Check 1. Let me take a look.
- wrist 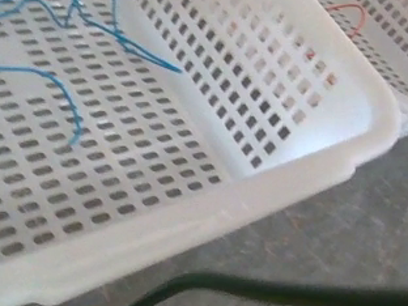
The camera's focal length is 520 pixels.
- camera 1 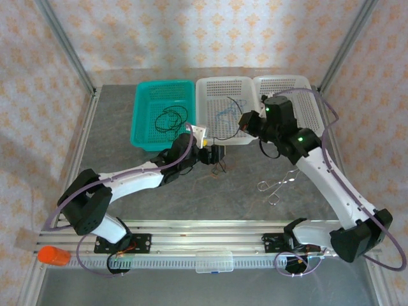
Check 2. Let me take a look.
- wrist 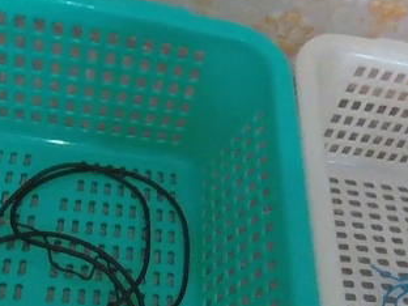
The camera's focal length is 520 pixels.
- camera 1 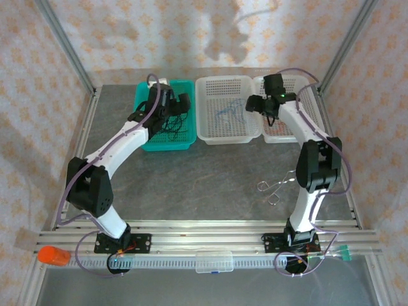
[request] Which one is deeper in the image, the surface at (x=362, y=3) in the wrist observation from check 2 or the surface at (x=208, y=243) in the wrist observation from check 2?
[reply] The surface at (x=362, y=3) in the wrist observation from check 2
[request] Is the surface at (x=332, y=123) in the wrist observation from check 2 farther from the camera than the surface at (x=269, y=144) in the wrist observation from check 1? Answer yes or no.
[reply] Yes
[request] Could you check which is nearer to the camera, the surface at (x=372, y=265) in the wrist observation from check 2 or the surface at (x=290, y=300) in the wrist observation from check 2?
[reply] The surface at (x=290, y=300) in the wrist observation from check 2
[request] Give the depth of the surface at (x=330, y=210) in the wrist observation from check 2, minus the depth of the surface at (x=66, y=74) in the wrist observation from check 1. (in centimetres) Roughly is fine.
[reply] -7 cm
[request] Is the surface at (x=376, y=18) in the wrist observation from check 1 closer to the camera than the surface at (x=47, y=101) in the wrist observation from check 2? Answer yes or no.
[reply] No
